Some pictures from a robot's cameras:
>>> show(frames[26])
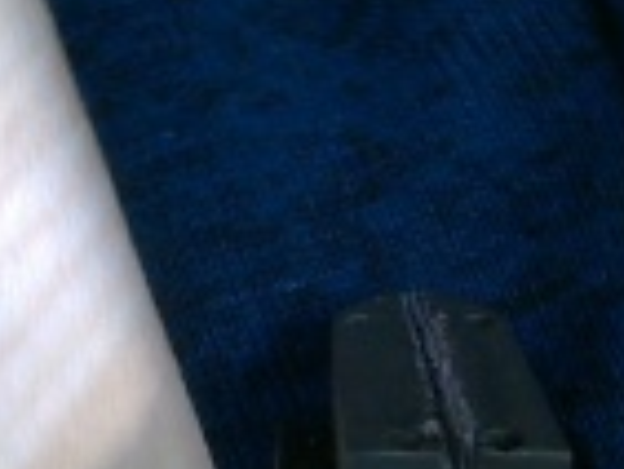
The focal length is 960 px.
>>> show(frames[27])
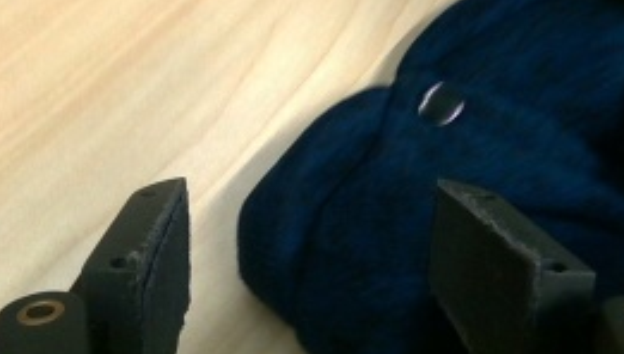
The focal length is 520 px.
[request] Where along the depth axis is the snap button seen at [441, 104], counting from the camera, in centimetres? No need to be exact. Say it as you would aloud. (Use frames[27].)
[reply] Seventeen centimetres
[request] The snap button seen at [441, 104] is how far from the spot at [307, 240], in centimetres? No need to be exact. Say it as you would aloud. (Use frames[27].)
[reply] Seven centimetres
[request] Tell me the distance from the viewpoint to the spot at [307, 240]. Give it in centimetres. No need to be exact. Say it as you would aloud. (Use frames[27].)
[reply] Fourteen centimetres
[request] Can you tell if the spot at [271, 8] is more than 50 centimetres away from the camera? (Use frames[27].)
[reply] No
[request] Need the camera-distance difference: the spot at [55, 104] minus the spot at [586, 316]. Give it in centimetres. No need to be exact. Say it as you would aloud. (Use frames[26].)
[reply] Two centimetres
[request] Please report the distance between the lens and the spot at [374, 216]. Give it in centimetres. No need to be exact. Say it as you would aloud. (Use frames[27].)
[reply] Fifteen centimetres
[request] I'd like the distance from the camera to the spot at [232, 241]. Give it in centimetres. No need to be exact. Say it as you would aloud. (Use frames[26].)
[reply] Ten centimetres
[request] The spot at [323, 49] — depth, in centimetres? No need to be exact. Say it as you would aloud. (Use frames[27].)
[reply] Nineteen centimetres
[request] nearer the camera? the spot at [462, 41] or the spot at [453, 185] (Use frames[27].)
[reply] The spot at [453, 185]
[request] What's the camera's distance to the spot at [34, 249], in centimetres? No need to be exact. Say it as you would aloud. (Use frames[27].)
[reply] Fourteen centimetres
